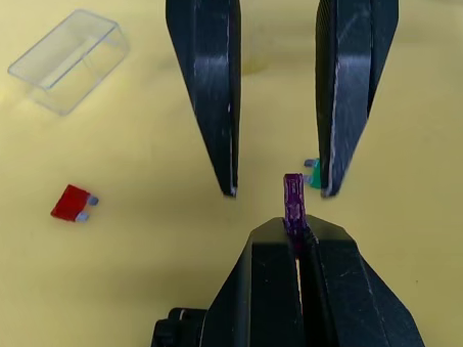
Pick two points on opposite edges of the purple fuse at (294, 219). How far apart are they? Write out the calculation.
Physical size ≈ 1.6 cm
Opposite edges: (293, 173), (296, 250)
Size in the image = √((296 − 293)² + (250 − 173)²) = 77 px
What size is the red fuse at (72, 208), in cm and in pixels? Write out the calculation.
Physical size ≈ 1.9 cm
Opposite edges: (66, 220), (85, 190)
Size in the image = √((85 − 66)² + (220 − 190)²) = 36 px
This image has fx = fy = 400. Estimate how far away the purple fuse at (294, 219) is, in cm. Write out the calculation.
Depth = focal length × physical size / size in the image = 400 × 1.6 / 77 = 8.3 cm
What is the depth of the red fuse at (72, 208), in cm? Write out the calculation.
Depth = focal length × physical size / size in the image = 400 × 1.9 / 36 = 21.1 cm
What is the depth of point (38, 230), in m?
0.21
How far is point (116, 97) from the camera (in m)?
0.25
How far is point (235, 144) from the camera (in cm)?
9.7
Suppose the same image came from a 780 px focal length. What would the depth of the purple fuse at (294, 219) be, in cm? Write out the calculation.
Depth = focal length × physical size / size in the image = 780 × 1.6 / 77 = 16.2 cm
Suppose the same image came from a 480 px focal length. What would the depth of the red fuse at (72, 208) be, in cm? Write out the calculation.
Depth = focal length × physical size / size in the image = 480 × 1.9 / 36 = 25.3 cm
